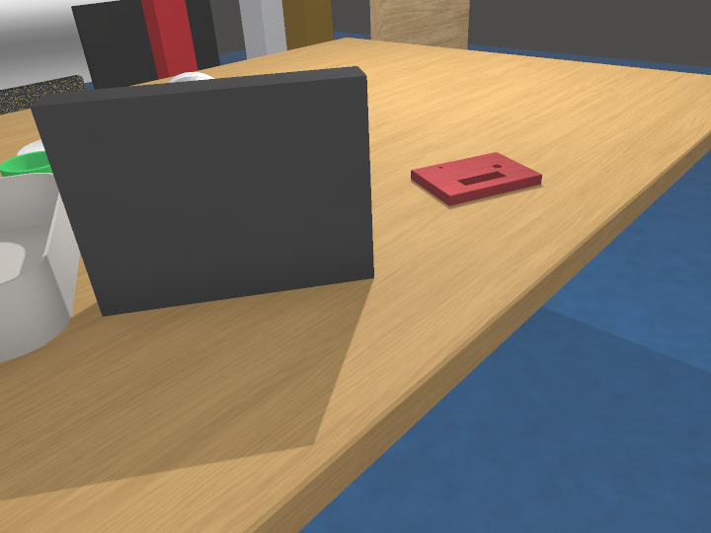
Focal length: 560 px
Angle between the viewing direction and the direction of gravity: 59 deg
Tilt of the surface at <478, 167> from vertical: 90 deg
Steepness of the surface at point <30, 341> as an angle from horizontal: 90 deg
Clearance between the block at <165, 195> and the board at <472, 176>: 0.117 m
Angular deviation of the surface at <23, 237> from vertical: 90 deg
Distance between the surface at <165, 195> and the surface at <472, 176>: 0.302 m
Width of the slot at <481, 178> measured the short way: 0.015 m
